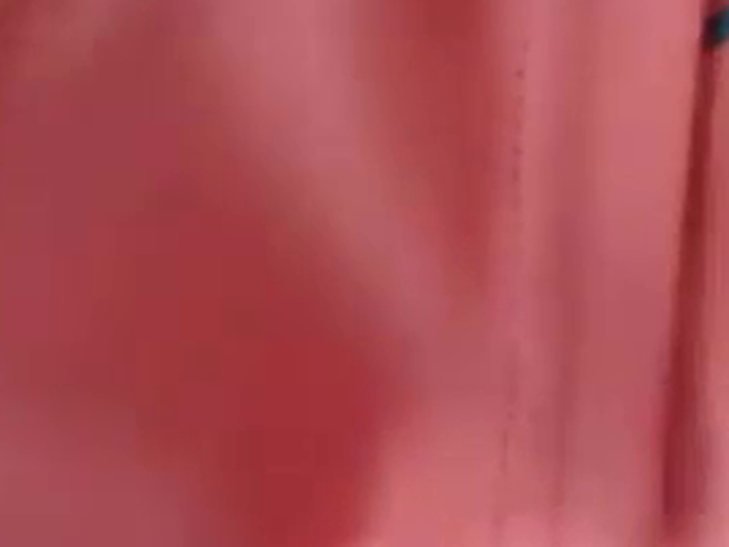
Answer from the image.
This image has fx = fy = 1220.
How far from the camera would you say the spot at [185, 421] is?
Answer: I'd estimate 12.9cm.
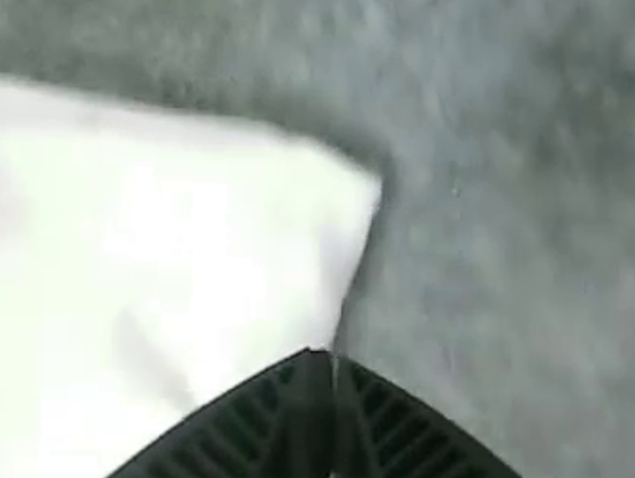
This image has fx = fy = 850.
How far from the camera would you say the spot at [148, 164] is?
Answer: I'd estimate 17.6cm.
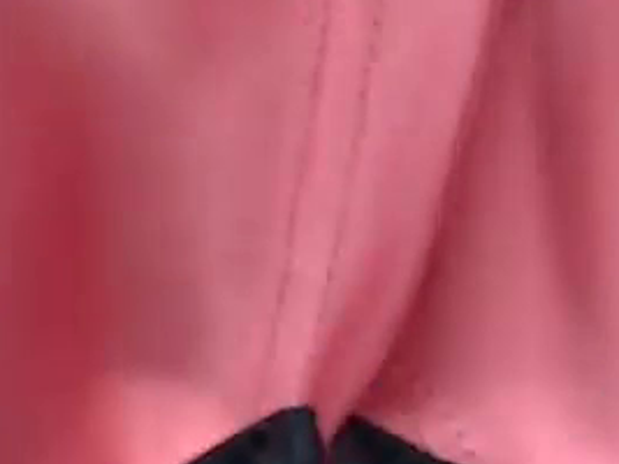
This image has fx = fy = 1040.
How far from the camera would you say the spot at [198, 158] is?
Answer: I'd estimate 12.5cm.
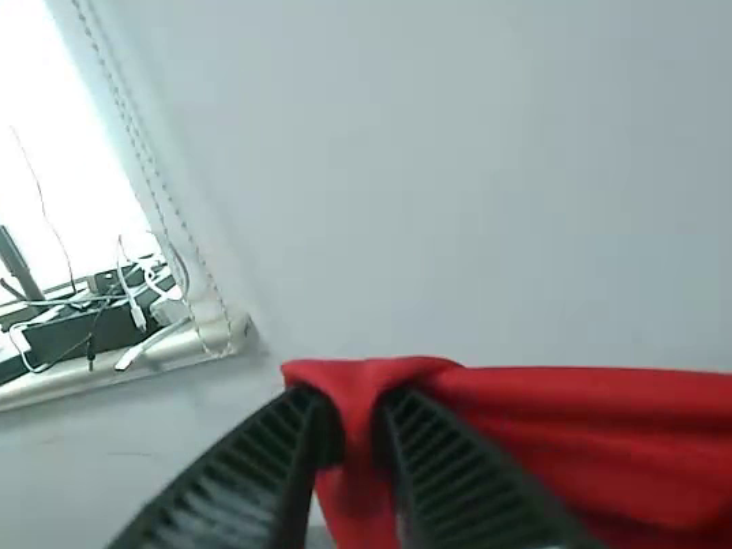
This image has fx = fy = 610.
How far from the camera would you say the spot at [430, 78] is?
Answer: I'd estimate 50.1cm.
